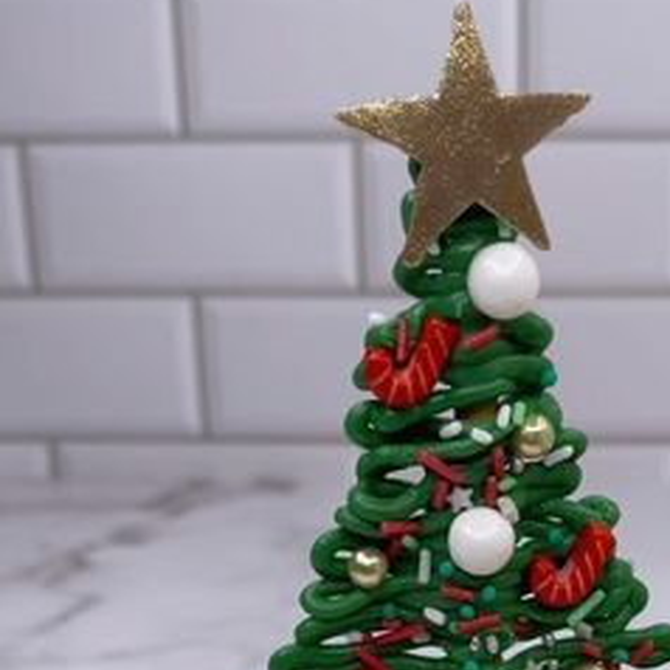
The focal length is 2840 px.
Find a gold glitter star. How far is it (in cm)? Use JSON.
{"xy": [468, 142], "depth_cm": 34.9}
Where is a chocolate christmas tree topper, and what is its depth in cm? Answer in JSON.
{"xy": [465, 505], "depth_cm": 36.1}
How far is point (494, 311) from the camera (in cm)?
35.2
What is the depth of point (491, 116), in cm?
35.0
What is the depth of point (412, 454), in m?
0.36
